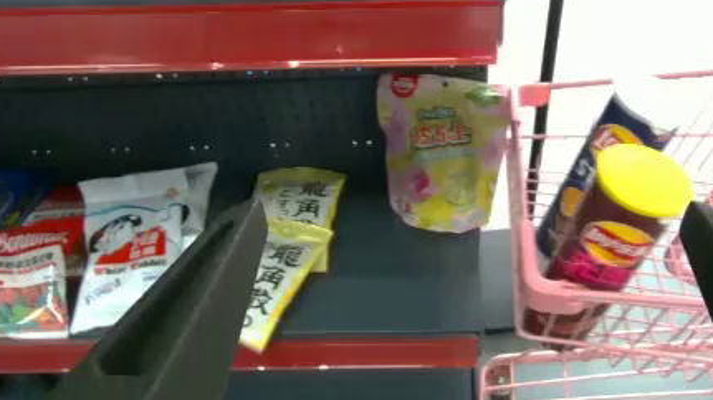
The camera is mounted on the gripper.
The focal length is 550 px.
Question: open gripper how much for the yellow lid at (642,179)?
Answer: I'd estimate 66 mm.

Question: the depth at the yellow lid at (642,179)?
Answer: Roughly 380 mm.

